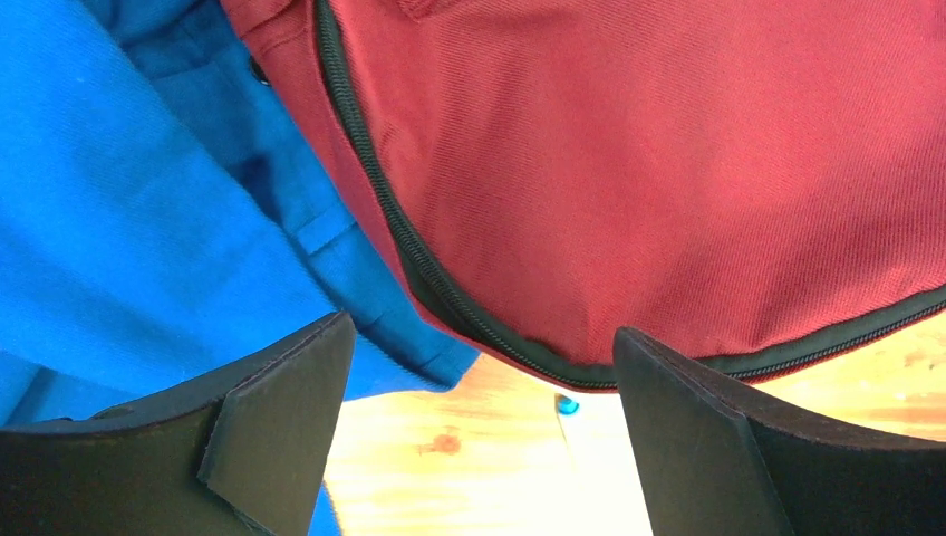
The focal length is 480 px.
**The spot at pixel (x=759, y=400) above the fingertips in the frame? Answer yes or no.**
No.

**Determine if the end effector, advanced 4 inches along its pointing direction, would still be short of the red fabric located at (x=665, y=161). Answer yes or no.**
No.

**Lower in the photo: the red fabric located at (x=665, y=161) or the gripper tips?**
The gripper tips.

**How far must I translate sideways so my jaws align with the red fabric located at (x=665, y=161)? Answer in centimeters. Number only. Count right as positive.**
7.1

